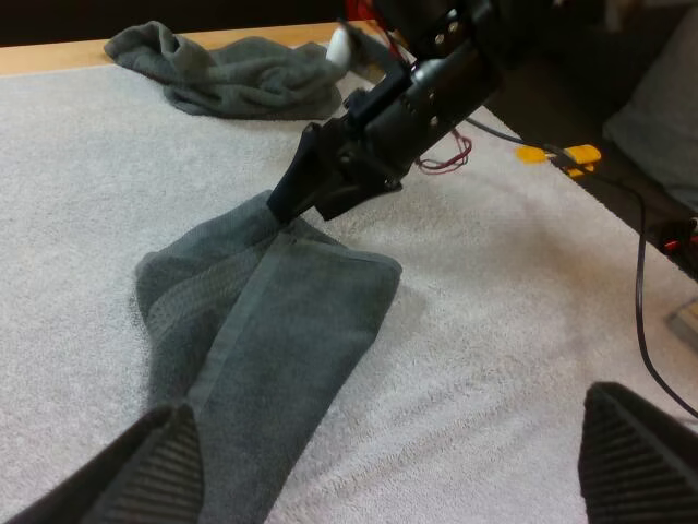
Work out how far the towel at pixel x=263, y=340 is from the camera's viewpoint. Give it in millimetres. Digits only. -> 495
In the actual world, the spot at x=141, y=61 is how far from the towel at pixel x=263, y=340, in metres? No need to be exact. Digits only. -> 0.38
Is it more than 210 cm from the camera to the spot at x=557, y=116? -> No
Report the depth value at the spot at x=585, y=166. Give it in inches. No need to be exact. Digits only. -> 33
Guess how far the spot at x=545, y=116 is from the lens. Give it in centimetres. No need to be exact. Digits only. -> 135
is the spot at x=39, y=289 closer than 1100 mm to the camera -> Yes
